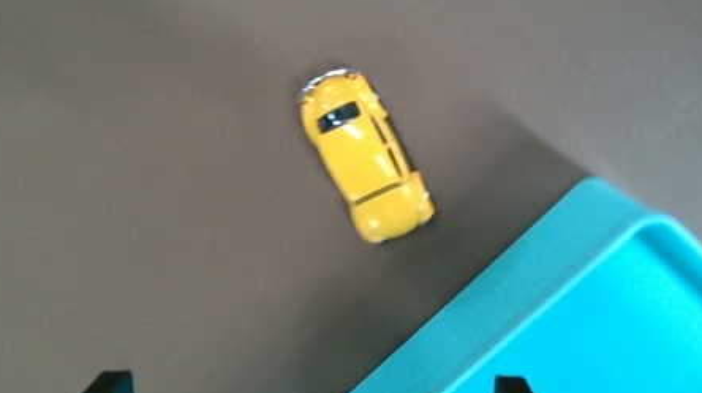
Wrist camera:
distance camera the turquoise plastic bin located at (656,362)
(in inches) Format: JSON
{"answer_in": 16.1}
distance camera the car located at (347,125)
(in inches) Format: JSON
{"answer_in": 13.5}
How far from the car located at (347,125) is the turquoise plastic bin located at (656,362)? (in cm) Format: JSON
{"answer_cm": 26.7}
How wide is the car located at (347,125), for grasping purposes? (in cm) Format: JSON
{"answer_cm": 4.3}
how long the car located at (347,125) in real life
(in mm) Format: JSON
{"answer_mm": 107}
